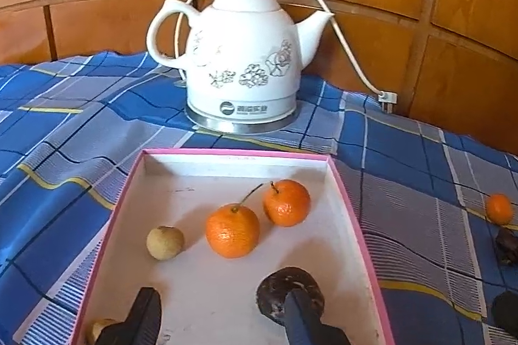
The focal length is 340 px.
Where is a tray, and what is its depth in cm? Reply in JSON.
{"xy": [333, 237], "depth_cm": 27.3}
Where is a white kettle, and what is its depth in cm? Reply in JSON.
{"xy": [249, 62], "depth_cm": 35.1}
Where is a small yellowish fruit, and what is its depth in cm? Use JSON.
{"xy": [165, 243], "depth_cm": 24.3}
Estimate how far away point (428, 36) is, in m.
0.41
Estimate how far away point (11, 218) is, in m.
0.28
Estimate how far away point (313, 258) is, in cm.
25.8
